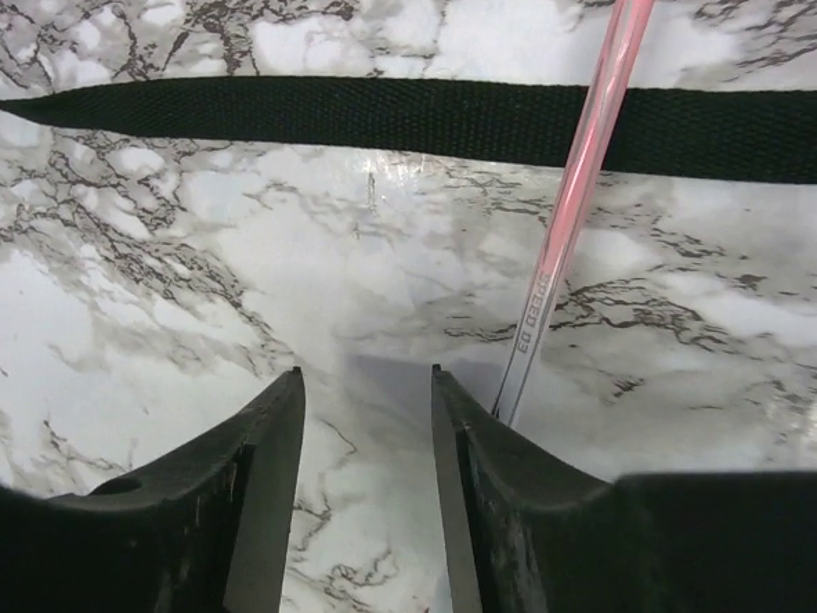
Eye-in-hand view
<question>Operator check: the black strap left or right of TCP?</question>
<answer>right</answer>
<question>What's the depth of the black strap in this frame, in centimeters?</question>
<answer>11.2 centimetres</answer>
